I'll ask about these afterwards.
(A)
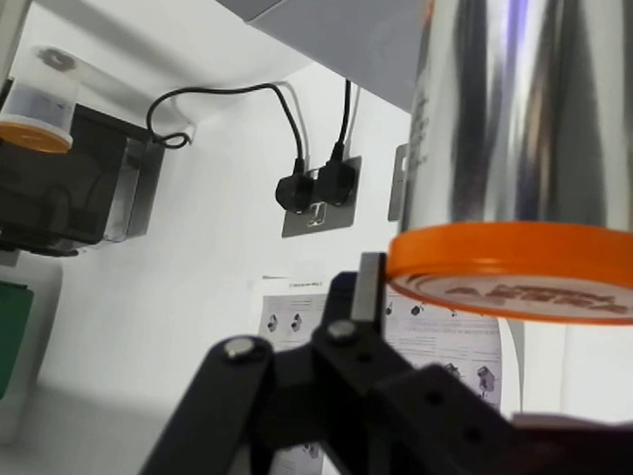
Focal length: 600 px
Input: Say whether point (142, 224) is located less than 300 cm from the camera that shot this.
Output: Yes
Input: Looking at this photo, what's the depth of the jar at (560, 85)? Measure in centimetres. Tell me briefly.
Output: Roughly 12.6 cm from the viewpoint.
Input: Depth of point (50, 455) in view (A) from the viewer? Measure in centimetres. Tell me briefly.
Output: The depth is 137.4 cm.
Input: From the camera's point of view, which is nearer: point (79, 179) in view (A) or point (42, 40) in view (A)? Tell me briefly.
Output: Point (42, 40) in view (A) is in front.
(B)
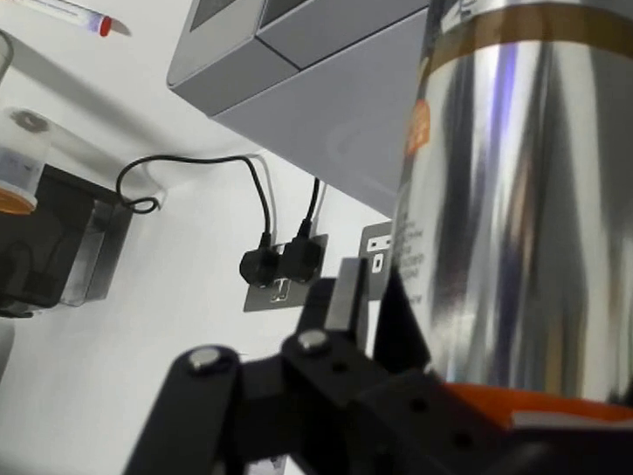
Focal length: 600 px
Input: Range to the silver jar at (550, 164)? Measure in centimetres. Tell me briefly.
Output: It's roughly 13.0 cm from the lens.
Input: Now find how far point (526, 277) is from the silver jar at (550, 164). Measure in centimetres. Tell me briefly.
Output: approx 2.7 cm
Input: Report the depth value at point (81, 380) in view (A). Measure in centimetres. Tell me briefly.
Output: The camera is 133.3 cm from point (81, 380) in view (A).
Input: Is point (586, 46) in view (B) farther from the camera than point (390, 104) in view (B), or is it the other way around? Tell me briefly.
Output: Point (390, 104) in view (B) lies farther out.
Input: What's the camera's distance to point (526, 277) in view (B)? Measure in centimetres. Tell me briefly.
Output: The camera is 12.3 cm from point (526, 277) in view (B).
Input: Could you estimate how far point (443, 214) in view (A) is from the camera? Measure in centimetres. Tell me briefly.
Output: Close to 13.6 cm.
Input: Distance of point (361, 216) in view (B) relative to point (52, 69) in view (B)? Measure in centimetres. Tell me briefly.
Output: It's about 45.8 cm.
